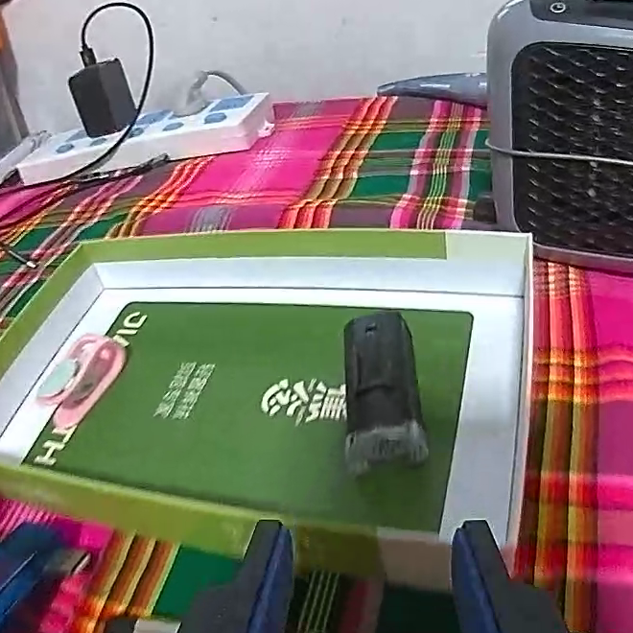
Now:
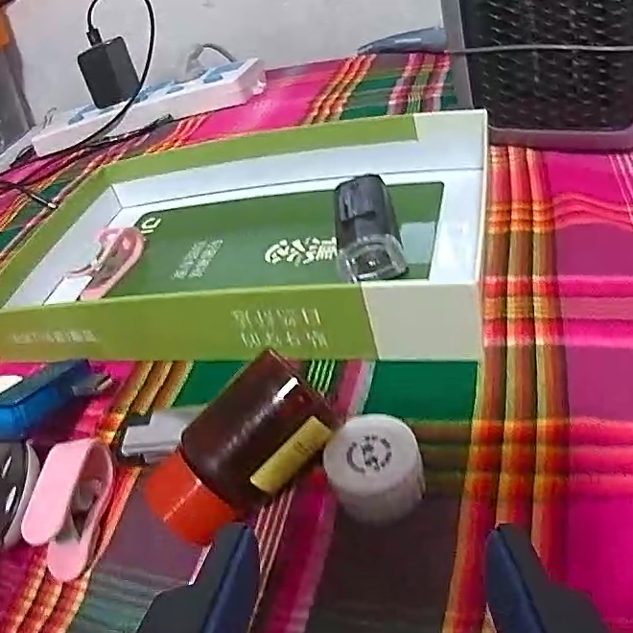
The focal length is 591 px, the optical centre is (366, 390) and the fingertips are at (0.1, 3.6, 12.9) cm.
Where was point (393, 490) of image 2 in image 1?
out of view
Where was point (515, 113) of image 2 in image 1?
[564, 232]
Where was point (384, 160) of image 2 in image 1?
[405, 275]
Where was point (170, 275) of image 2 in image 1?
[153, 410]
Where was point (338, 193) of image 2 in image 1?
[350, 332]
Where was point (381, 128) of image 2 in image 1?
[404, 240]
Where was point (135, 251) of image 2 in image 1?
[116, 364]
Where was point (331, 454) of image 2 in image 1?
out of view
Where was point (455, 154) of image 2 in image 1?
[489, 278]
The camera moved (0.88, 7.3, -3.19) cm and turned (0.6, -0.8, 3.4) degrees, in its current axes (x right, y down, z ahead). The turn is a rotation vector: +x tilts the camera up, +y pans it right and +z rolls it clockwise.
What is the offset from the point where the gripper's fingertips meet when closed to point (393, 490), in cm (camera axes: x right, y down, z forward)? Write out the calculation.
In image 1: out of view, so can't triangulate
Estimated depth ≈ 15.5 cm
Right of the camera = (x - centre x) * depth / focal length = (393 - 366) * 15.5 / 591 = 0.7 cm
Down from the camera = (y - centre y) * depth / focal length = (490 - 390) * 15.5 / 591 = 2.6 cm
Offset = (right, down, depth) - fingertips = (0.7, 2.6, 15.5) - (0.1, 3.6, 12.9) = (0.6, -1.0, 2.6) cm
Between the fingers? no
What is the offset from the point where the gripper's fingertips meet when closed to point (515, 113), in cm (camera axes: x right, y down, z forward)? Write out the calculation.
In image 1: (564, 232)
Lens distortion: too large to triangulate
Estimated depth ≈ 28.6 cm
Right of the camera ≈ 8.0 cm
Down from the camera ≈ -14.9 cm
Offset = (right, down, depth) - fingertips = (8.0, -14.9, 28.6) - (0.1, 3.6, 12.9) = (7.9, -18.5, 15.7) cm
Between the fingers? no
